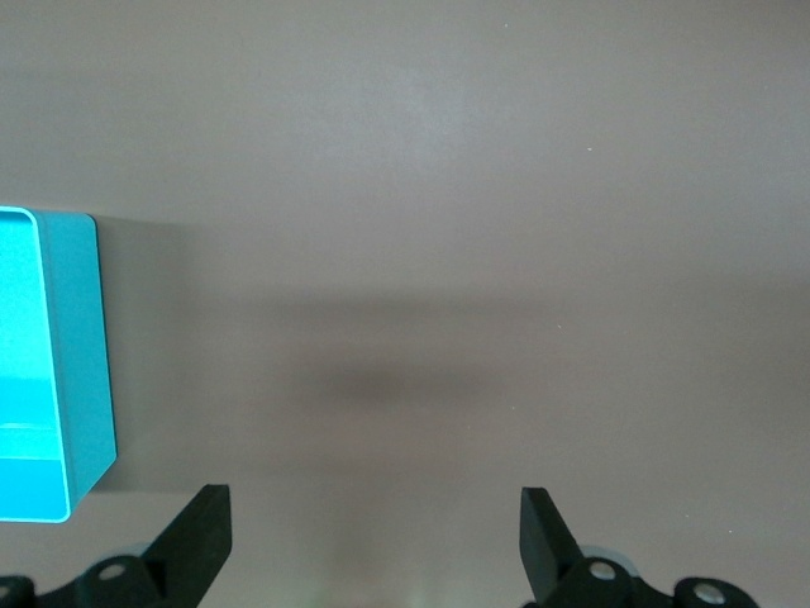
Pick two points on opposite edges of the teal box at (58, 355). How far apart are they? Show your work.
Physical span ≈ 32.4 cm
Endpoints: (58, 213), (58, 522)
Span in pixels = 522 − 213 = 309 px
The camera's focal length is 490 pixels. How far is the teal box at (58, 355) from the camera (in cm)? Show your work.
Distance from the camera = focal length × physical span / span in pixels = 490 × 32.4 / 309 = 51.4 cm
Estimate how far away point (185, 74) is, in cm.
49.2
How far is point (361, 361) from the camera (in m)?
0.572
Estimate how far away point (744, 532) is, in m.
0.628
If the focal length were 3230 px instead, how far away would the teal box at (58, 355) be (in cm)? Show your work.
Distance from the camera = focal length × physical span / span in pixels = 3230 × 32.4 / 309 = 338.7 cm
